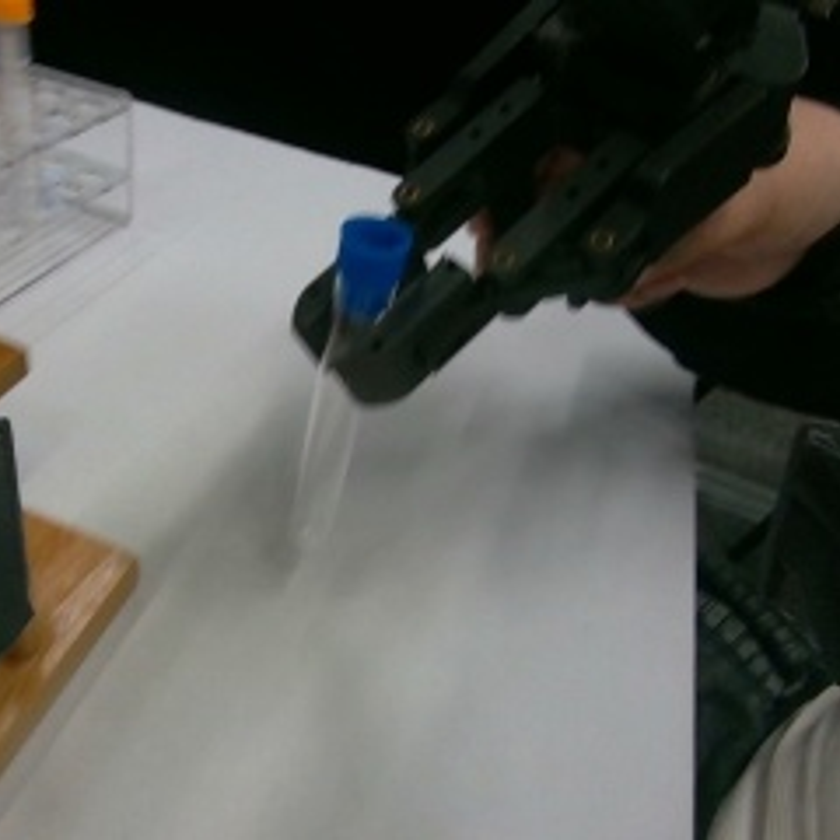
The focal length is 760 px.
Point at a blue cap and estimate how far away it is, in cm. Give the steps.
Pixel: (376, 246)
Endpoints: (374, 218), (374, 316)
Size in pixels = 316 − 218 = 98 px
Actual size ≈ 2.3 cm
Distance = focal length × actual size / size in pixels = 760 × 2.3 / 98 = 17.8 cm
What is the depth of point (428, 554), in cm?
28.2
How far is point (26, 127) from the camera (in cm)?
35.8
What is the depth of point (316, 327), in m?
0.190
